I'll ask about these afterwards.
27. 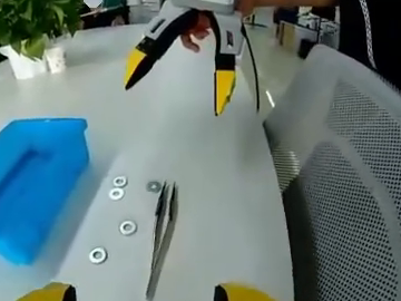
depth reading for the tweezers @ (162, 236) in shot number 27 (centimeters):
19.0
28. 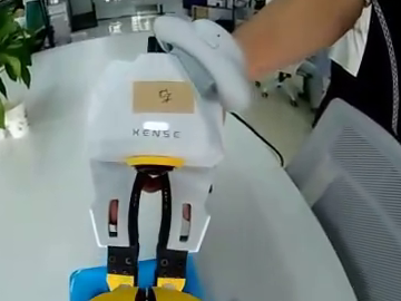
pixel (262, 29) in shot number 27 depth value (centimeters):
507.7
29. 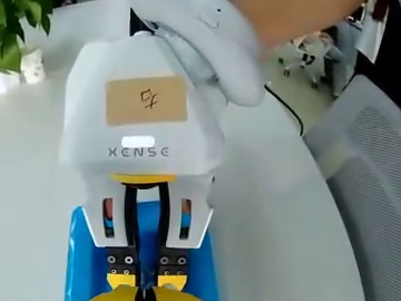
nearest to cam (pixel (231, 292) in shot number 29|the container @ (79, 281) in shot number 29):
container @ (79, 281) in shot number 29
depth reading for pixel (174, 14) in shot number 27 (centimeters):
24.3
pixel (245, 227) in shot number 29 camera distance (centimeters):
25.9
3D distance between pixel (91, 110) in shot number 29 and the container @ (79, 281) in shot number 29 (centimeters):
15.4
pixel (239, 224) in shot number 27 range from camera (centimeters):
21.0
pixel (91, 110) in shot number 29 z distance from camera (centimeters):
6.8
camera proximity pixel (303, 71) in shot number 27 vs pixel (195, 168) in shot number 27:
pixel (195, 168) in shot number 27
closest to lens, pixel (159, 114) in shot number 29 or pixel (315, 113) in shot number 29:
pixel (159, 114) in shot number 29
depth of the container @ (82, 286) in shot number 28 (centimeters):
17.7
